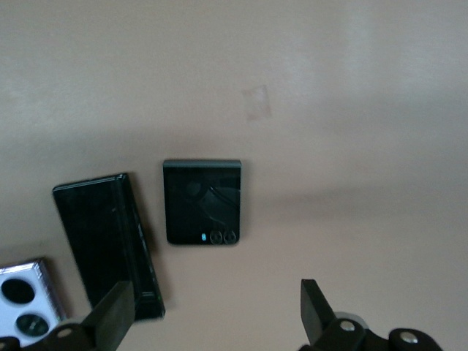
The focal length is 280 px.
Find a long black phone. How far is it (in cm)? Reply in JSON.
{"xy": [106, 245], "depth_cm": 27.4}
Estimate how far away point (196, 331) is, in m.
0.315
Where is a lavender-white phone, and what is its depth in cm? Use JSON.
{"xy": [25, 300], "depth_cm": 28.1}
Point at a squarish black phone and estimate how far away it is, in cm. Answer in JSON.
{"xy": [202, 202], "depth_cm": 26.8}
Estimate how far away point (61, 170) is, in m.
0.265
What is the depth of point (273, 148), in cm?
26.9
